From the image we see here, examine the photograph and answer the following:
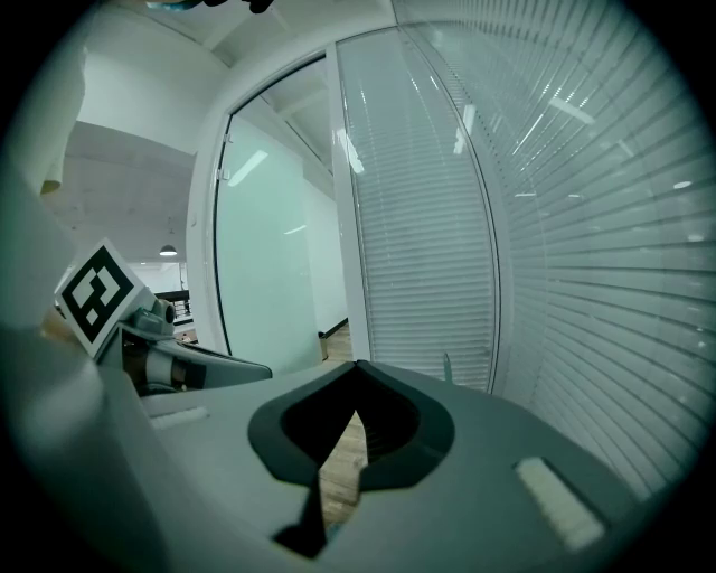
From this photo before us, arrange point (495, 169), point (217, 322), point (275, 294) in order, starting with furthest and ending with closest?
point (275, 294) → point (217, 322) → point (495, 169)

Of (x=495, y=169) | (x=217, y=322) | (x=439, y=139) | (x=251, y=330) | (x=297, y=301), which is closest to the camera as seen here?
(x=495, y=169)

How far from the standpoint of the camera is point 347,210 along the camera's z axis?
527 millimetres

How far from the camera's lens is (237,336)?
3.120ft

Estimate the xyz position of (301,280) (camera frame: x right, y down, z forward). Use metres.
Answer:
(-0.549, 0.000, 1.593)

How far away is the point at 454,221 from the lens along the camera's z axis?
0.44 meters

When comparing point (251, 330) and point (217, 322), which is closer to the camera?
point (217, 322)

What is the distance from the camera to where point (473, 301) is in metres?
0.44

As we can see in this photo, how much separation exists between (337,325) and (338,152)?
111.78 inches

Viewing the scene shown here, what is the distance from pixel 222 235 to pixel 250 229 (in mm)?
231

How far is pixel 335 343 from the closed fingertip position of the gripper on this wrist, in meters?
2.50

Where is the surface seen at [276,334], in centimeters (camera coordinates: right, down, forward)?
(-65.5, 43.4, 125.4)

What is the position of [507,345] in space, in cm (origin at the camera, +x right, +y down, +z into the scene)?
(42.1, 18.3, 36.8)

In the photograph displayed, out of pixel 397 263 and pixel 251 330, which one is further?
pixel 251 330

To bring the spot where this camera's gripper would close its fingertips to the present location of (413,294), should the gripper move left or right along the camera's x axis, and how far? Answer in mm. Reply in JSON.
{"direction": "right", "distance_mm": 174}

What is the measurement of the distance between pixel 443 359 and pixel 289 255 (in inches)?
56.09

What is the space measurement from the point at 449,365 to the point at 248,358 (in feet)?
3.95

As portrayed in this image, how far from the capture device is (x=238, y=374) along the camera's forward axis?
0.345 ft

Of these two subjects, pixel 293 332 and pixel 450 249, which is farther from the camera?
pixel 293 332

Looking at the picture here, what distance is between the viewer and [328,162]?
3.36 metres

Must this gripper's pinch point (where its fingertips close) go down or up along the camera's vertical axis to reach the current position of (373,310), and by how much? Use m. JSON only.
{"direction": "down", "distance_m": 0.044}

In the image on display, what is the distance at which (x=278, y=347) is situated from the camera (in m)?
1.24

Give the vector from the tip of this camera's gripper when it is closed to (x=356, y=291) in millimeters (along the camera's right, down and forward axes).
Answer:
(1, -17, 430)

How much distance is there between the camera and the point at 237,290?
1.00 metres

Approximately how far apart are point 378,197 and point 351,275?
0.27 m

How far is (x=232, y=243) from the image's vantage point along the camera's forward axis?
0.98 metres

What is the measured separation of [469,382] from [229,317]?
1281 millimetres
